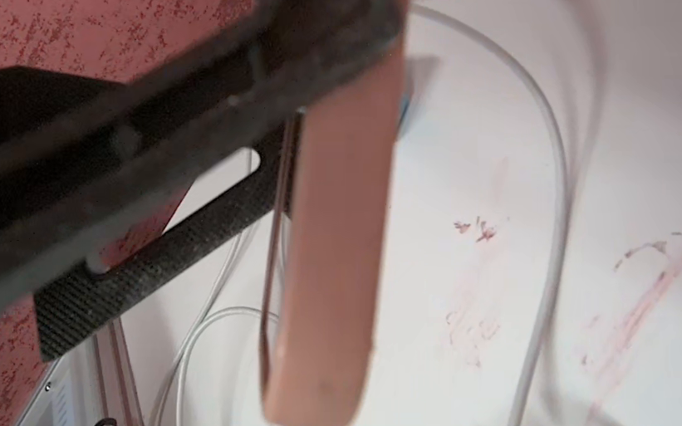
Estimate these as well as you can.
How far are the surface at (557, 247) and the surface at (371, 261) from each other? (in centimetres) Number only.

22.6

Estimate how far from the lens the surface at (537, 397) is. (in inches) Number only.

10.0

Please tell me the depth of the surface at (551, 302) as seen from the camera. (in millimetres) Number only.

261

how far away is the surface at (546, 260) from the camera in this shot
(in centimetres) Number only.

27.1

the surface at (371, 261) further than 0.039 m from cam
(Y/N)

Y

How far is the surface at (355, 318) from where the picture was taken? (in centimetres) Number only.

6.2

